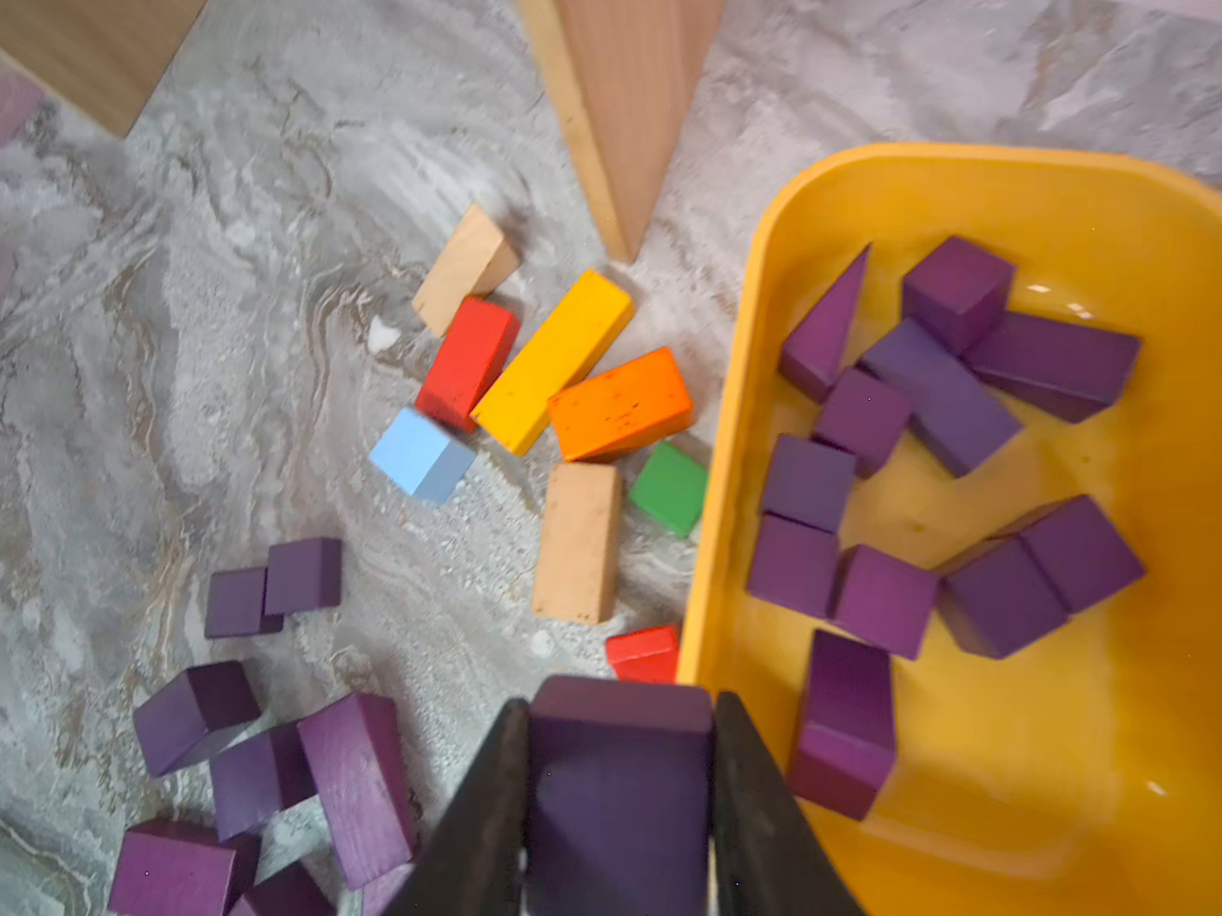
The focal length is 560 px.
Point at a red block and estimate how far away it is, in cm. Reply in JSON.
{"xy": [482, 331], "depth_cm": 28.0}
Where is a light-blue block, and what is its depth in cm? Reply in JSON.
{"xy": [416, 452], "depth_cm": 25.3}
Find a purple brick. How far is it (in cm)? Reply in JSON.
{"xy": [846, 745], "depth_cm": 19.1}
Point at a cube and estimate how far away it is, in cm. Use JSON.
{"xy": [201, 711], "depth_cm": 24.0}
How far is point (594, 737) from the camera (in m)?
0.081
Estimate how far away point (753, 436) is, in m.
0.244
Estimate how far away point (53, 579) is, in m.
0.307
